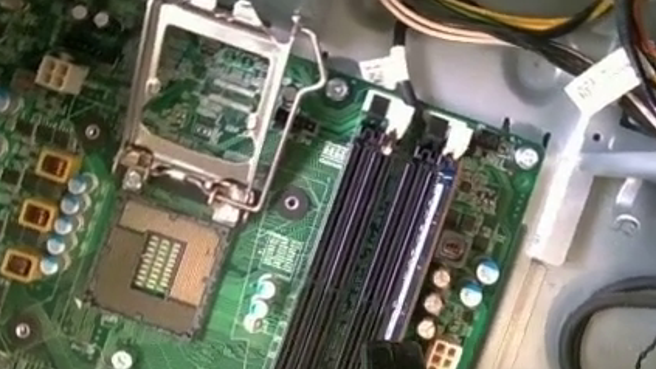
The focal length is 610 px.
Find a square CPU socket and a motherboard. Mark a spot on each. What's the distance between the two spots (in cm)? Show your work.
Square CPU socket: at (160, 258), depth ≈ 21.7 cm
Motherboard: at (137, 222), depth ≈ 21.5 cm
Offset in the image plane ≈ 1.5 cm
Depth offset = 21.7 − 21.5 = 0.2 cm
Straight-line distance = √(offset in the image plane² + depth offset²) = √(1.5² + 0.2²) = 1.5 cm
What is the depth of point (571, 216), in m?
0.227
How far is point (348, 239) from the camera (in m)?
0.214
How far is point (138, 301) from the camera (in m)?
0.215
